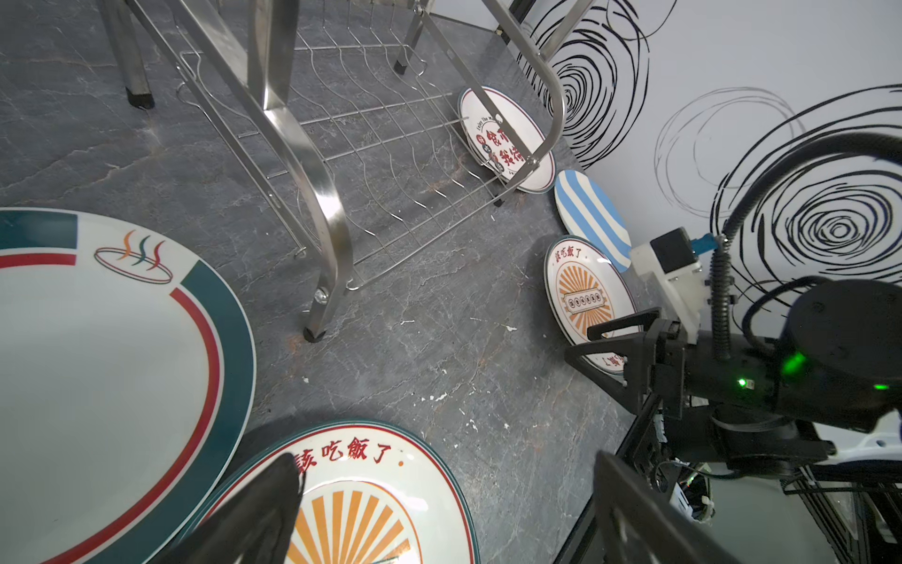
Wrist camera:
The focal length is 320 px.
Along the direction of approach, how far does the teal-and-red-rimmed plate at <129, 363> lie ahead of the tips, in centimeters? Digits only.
9.3
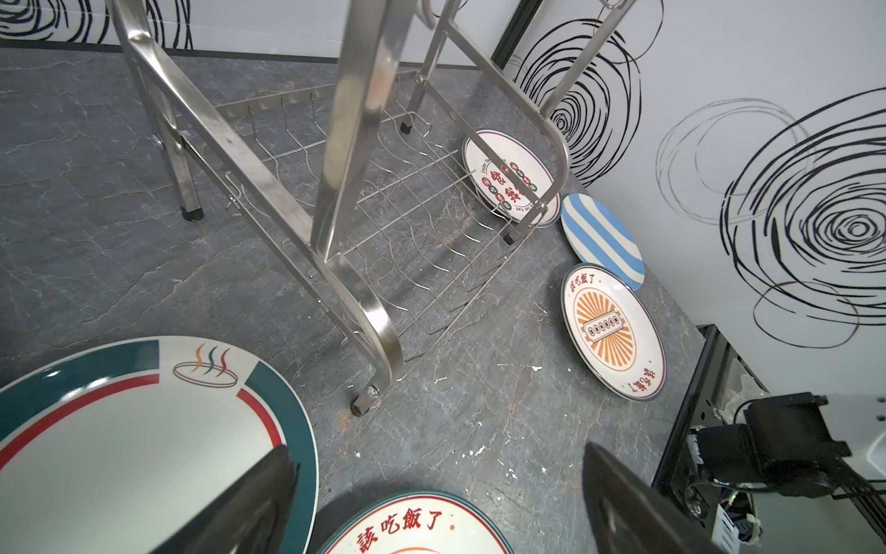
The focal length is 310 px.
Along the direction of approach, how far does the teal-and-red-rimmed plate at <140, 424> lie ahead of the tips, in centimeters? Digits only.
8.6
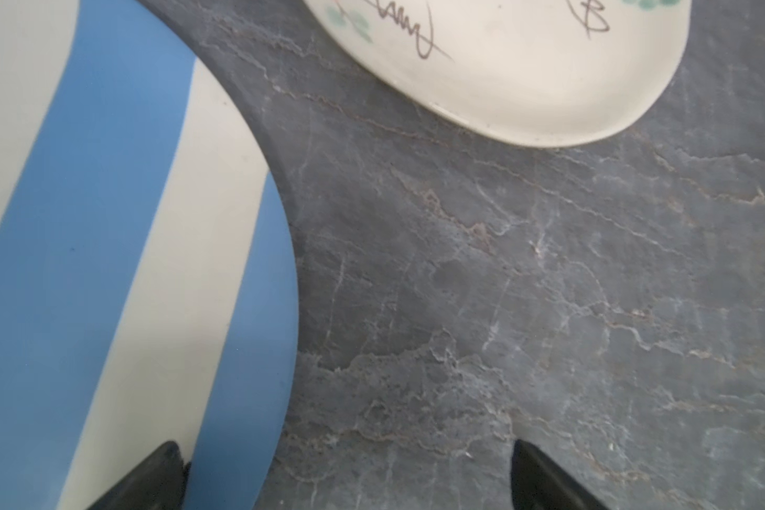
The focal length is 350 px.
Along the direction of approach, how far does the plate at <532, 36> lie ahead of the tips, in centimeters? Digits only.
11.0
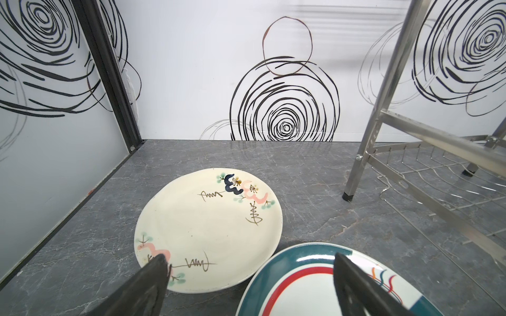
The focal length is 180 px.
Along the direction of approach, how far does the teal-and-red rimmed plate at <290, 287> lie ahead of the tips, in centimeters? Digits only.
5.1
